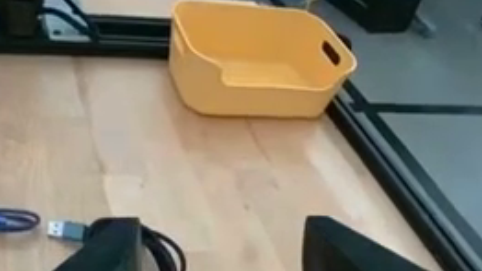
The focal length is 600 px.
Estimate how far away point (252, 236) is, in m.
0.531
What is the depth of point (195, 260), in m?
0.496
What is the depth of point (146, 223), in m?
0.518
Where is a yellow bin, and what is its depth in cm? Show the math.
Position in the image: (258, 56)
Endpoints: (168, 57), (355, 62)
Size in pixels = √((355 - 168)² + (62 - 57)²) = 187 px
Real size ≈ 21.4 cm
Distance = focal length · real size / size in pixels = 600 · 21.4 / 187 = 68.7 cm
